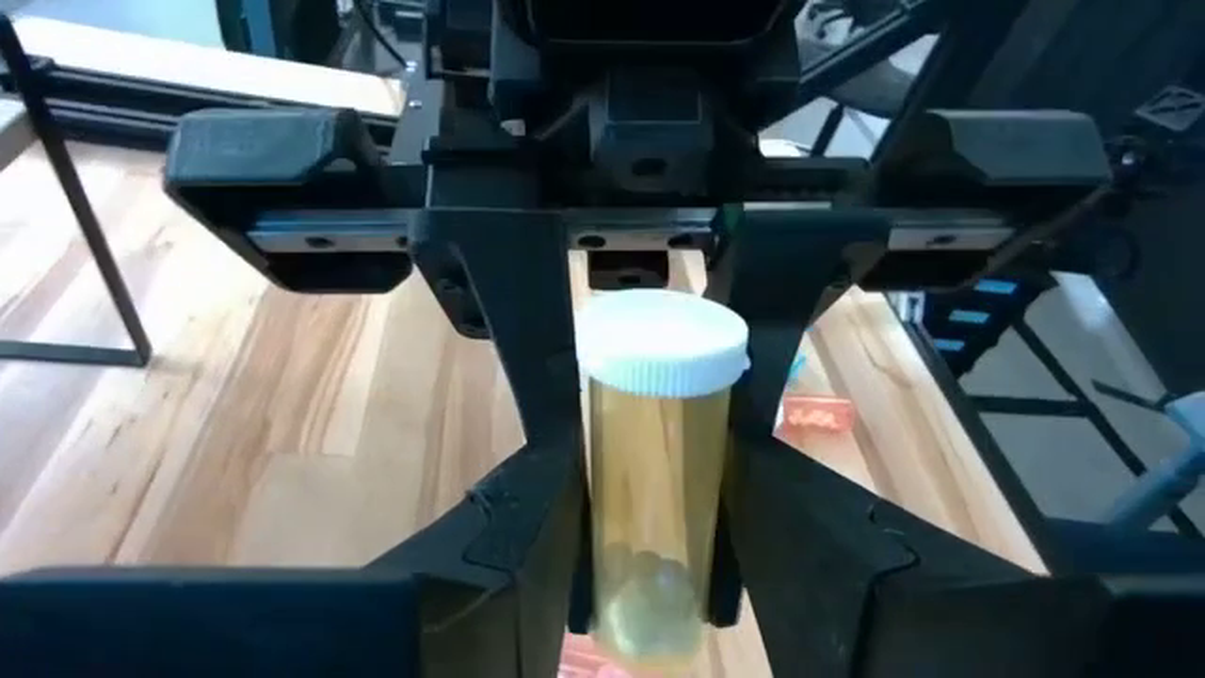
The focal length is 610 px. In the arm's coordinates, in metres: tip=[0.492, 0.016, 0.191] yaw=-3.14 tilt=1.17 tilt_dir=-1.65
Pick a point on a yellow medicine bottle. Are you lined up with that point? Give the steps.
Yellow medicine bottle: at (663, 339)
Spot straight below the gripper: (662, 450)
Gap right in the image: about -0.007 m
Gap up in the image: about -0.002 m
Image right, in the arm's axes = (cos(yaw), sin(yaw)) = (cos(-3.14), sin(-3.14)) = (-1.000, -0.002)
Image up, in the arm's axes = (-sin(yaw), cos(yaw)) = (0.002, -1.000)
Move = gap right * image right + gap up * image up = -0.007 * (-1.000, -0.002) + (-0.002) * (0.002, -1.000) = (0.007, 0.002) m
Goal = tip + move = (0.492, 0.016) + (0.007, 0.002) = (0.499, 0.018) m
Length of the move = sqrt(0.007^2 + 0.002^2) = 0.007 m
Lined up (within 0.02 m)? 0.007 < 0.02, so yes
